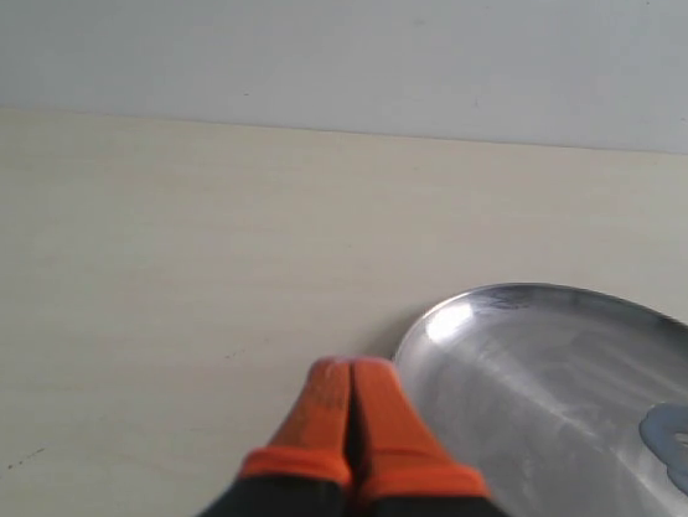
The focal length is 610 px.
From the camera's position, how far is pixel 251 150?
24.43 inches

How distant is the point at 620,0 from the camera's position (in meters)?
0.620

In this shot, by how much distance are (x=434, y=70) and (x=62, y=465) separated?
512 mm

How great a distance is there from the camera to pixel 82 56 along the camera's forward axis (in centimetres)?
61.0

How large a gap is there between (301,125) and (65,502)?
469 millimetres

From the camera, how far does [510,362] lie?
0.399m

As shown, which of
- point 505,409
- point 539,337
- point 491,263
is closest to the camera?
point 505,409

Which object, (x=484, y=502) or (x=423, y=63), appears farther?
(x=423, y=63)

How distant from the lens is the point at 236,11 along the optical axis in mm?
595

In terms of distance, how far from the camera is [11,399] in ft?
1.110

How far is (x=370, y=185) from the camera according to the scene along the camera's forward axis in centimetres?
58.5

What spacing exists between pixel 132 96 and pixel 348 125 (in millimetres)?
230

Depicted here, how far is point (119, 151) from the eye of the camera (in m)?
0.589

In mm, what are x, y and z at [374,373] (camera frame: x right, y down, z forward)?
(6, 21, 111)

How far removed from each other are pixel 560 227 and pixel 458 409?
262mm

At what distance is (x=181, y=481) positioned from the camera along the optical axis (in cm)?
30.8

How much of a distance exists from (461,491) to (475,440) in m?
0.284

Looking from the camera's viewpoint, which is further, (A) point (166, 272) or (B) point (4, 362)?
(A) point (166, 272)

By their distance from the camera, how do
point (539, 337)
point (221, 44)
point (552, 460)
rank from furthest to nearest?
point (221, 44) → point (539, 337) → point (552, 460)

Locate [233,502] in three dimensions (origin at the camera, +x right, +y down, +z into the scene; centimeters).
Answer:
(-1.3, 2.8, 7.1)

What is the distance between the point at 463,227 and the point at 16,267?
13.81 inches

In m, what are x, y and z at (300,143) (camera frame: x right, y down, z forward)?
(-0.046, -0.123, 0.647)

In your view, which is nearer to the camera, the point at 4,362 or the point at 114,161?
the point at 4,362
